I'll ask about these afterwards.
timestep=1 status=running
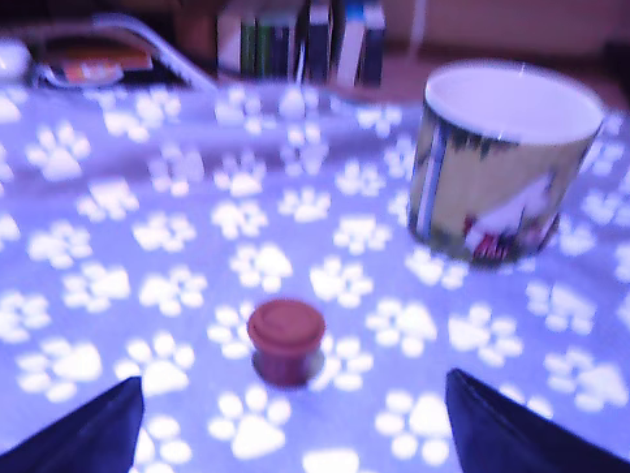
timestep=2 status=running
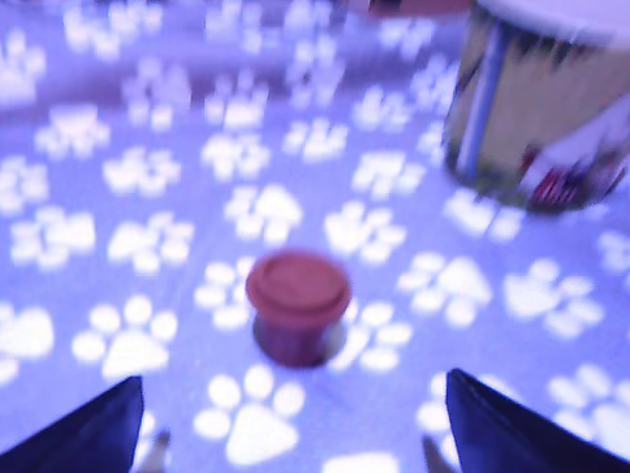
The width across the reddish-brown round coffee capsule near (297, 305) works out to 28mm.
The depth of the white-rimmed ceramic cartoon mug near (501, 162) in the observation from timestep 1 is 266mm.
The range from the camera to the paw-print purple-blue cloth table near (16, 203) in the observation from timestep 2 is 240mm.
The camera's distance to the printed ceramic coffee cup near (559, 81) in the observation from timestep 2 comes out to 206mm.
